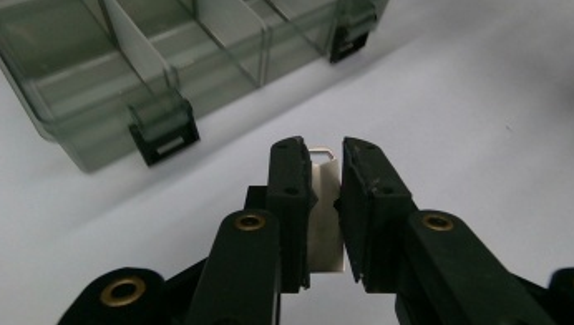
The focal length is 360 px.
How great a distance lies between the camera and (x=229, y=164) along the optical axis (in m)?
0.174

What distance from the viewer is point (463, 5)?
26.5 centimetres

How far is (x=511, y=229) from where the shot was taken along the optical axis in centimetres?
17.5

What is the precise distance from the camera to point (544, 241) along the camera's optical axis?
0.573 ft

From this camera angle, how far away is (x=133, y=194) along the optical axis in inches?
6.32

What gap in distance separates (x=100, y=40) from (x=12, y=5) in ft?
0.186

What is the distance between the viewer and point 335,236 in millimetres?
91

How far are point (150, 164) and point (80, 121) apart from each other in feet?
0.119

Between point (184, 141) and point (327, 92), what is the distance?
85mm

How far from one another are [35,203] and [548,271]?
235 mm

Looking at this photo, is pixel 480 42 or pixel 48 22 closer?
pixel 48 22

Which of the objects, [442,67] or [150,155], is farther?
[442,67]

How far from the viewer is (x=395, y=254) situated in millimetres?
76

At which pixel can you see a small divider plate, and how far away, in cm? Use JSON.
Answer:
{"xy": [324, 219], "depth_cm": 9.2}

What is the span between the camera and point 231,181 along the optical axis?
16.9 cm

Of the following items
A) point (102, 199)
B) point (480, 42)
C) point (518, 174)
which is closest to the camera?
point (102, 199)

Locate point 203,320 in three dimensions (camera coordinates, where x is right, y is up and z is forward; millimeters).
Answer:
(-12, -22, 50)

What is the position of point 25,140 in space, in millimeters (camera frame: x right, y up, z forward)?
(-121, 10, 168)
